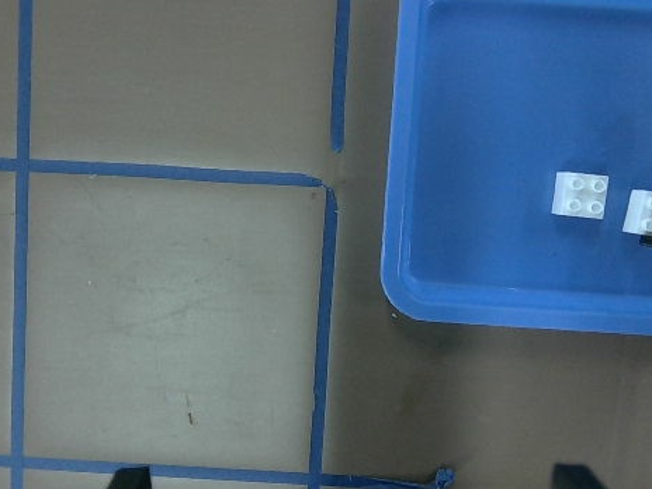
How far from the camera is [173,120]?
0.50 m

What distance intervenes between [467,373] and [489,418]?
41 millimetres

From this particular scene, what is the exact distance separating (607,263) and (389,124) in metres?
0.20

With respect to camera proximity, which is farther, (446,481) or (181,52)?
(446,481)

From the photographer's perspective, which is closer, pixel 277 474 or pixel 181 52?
pixel 181 52

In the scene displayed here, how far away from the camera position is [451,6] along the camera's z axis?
493mm

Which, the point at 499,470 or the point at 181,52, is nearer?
the point at 181,52

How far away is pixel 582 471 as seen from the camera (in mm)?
143

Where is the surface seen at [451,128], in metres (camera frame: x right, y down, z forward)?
(0.096, -0.089, 0.501)

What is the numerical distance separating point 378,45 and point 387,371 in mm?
253

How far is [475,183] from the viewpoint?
50.6cm

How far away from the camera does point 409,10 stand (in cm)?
46.3

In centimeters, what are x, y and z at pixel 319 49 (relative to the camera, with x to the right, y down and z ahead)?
(-0.5, -14.8, 49.4)

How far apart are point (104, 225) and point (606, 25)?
41.2cm

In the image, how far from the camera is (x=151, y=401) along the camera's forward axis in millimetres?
517

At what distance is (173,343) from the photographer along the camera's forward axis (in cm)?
51.3

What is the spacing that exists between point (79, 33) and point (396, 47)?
240 mm

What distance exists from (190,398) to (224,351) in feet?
0.15

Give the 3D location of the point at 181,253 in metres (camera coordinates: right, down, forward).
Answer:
(-0.113, 0.007, 0.506)

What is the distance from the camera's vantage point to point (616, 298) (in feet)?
1.69

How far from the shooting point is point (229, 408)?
51.9 cm
